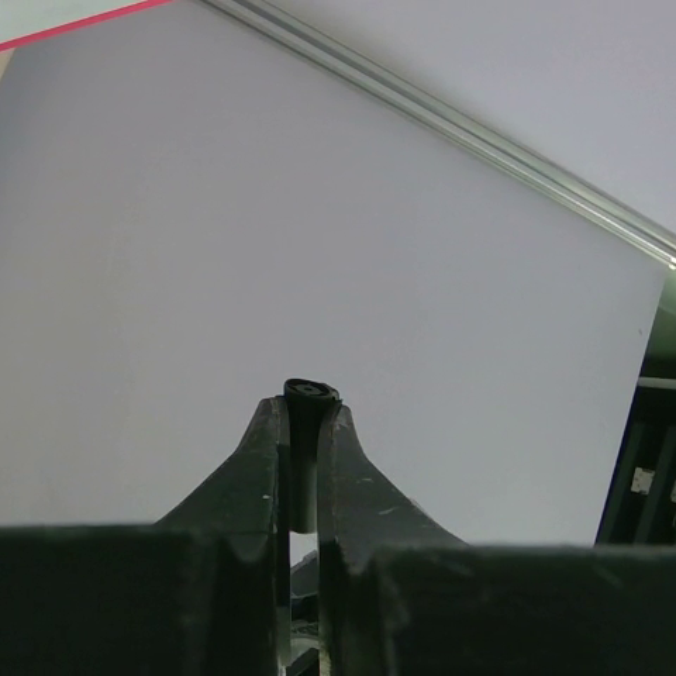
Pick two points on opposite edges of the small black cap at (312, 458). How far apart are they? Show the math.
Actual span ≈ 3.4 cm
Edges: (312, 382), (312, 531)
Apparent span = 531 − 382 = 149 px
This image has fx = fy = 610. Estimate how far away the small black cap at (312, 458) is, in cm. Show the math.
Depth = focal length × actual span ÷ apparent span = 610 × 3.4 ÷ 149 = 13.9 cm
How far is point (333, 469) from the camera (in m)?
0.11
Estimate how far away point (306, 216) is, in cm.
76.5
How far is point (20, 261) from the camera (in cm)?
67.4
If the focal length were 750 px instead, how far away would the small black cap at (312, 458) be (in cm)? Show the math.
Depth = focal length × actual span ÷ apparent span = 750 × 3.4 ÷ 149 = 17.1 cm
